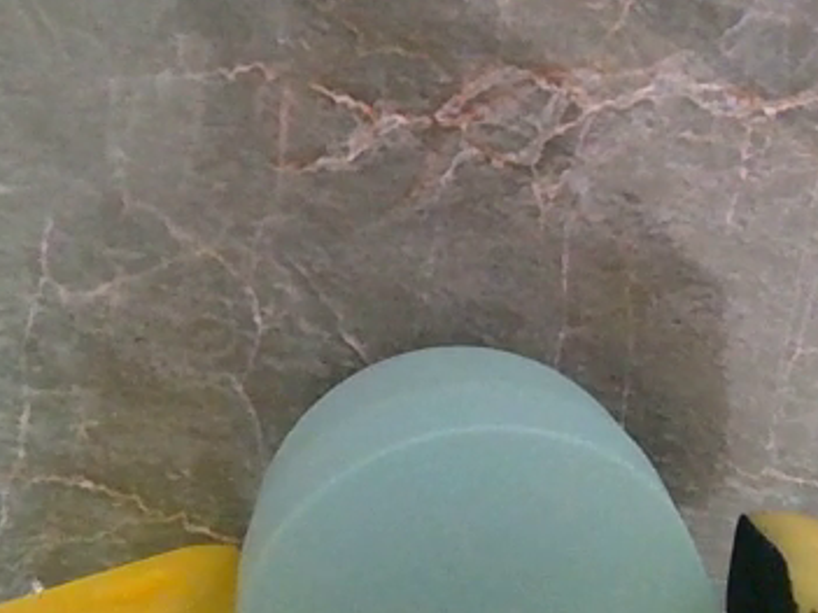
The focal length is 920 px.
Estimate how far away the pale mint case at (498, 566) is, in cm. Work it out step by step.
Physical span ≈ 3.7 cm
Edge pixels: (243, 566), (702, 566)
Span in pixels = 702 − 243 = 459 px
Distance from the camera = focal length × physical span / span in pixels = 920 × 3.7 / 459 = 7.4 cm
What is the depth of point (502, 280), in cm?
9.3
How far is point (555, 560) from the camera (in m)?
0.071
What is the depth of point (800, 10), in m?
0.090
